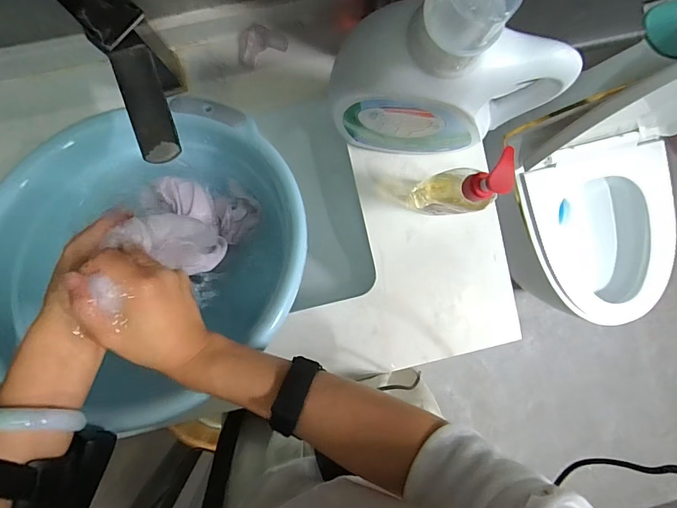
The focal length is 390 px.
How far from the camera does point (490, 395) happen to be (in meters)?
1.509

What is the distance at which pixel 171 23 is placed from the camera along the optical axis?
0.467 meters

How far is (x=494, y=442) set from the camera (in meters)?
1.509

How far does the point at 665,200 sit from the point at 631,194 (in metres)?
0.076

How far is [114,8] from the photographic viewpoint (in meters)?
0.311

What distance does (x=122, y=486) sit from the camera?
0.864 m

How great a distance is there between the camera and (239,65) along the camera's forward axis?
1.708ft

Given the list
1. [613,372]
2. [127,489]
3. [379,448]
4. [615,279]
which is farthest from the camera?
[613,372]

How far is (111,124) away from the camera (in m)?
0.515

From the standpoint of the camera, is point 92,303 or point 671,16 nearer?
point 92,303

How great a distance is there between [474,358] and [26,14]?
5.015 ft

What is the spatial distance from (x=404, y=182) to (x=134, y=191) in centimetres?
37.4

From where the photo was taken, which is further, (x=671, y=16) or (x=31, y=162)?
(x=671, y=16)

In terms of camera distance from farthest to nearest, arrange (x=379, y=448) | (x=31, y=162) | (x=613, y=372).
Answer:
(x=613, y=372), (x=31, y=162), (x=379, y=448)

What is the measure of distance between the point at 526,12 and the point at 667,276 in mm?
808

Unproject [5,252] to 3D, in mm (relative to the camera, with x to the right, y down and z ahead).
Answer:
(-386, -2, 454)

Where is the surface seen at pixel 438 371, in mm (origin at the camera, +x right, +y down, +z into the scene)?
(381, 446, 1500)

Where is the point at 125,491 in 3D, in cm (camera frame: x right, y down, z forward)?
(-47.0, 52.5, 86.7)

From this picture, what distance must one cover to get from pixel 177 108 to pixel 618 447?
6.102 ft

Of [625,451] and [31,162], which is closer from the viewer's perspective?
[31,162]

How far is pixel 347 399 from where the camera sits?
30.8cm

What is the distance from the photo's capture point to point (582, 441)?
146.7 cm

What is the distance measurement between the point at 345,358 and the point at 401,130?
31.0 cm
